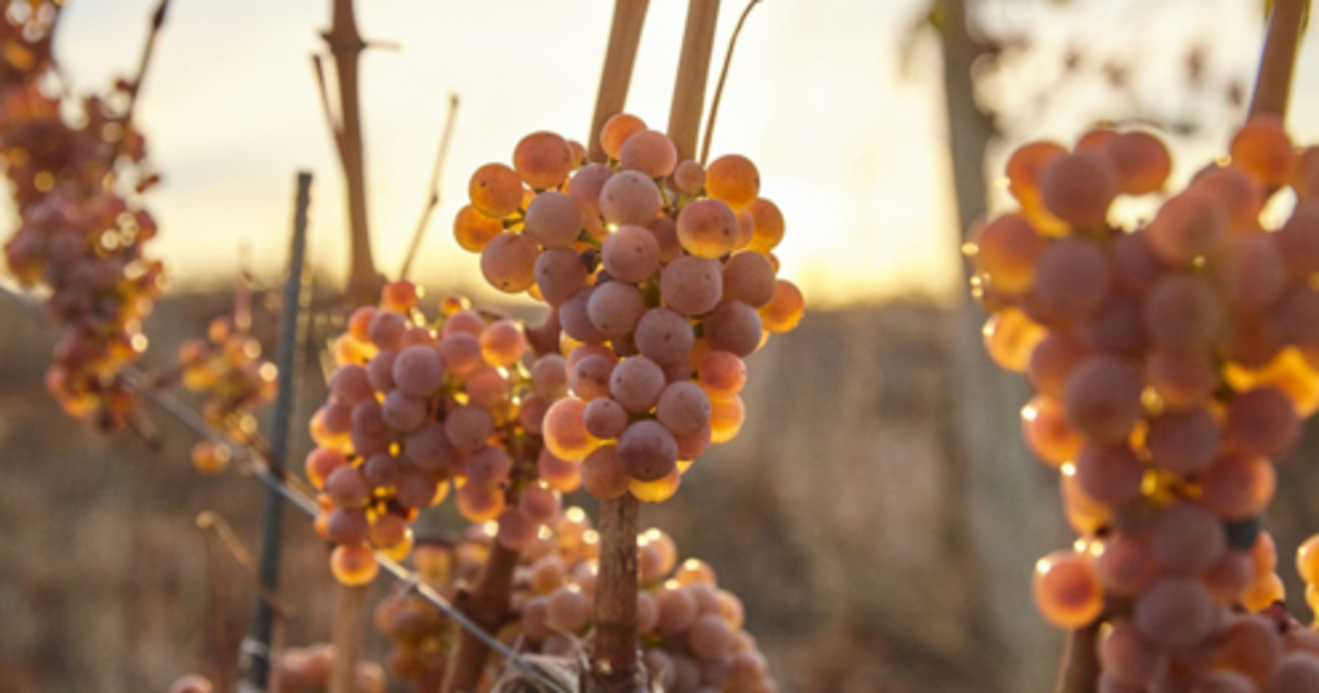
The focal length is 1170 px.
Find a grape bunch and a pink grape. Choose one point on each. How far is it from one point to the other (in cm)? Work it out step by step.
Grape bunch: pixel (635, 291), depth ≈ 29.4 cm
Pink grape: pixel (1104, 398), depth ≈ 21.1 cm
Gap in the image plane ≈ 9.0 cm
Depth gap = 29.4 − 21.1 = 8.3 cm
Distance = √(gap in the image plane² + depth gap²) = √(9.0² + 8.3²) = 12.2 cm
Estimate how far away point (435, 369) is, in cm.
39.6
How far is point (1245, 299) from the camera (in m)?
0.209
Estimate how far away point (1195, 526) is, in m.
0.217
